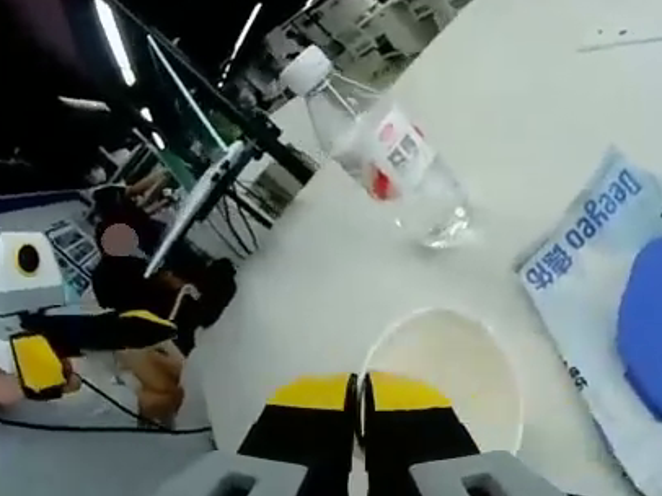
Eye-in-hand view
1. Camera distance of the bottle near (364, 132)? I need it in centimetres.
The bottle near (364, 132) sits about 21.1 centimetres away.
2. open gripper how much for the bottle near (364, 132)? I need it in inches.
Best guess: 2.2 inches.
